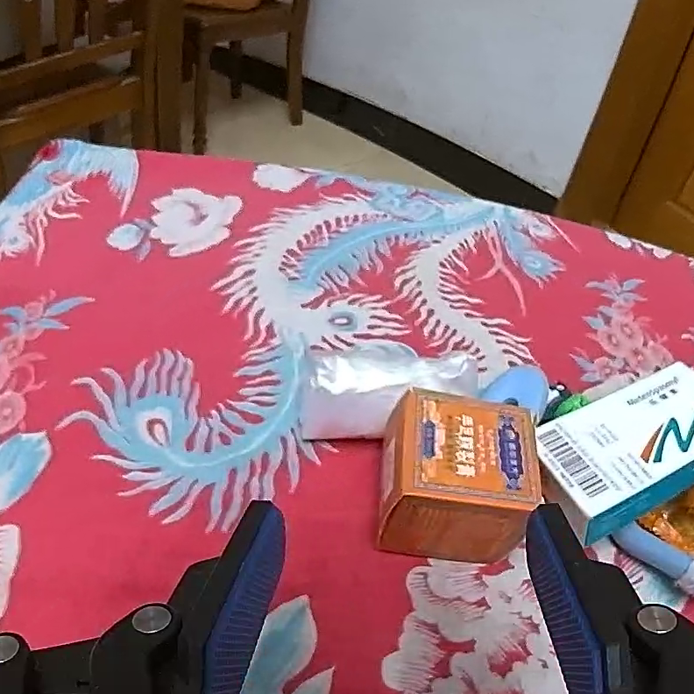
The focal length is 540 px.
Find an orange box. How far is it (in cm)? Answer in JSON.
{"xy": [458, 460], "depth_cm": 17.3}
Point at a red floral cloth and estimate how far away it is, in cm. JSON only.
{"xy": [74, 416], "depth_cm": 20.0}
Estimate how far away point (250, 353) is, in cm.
24.4
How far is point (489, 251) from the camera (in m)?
0.344
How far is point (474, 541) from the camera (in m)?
0.184
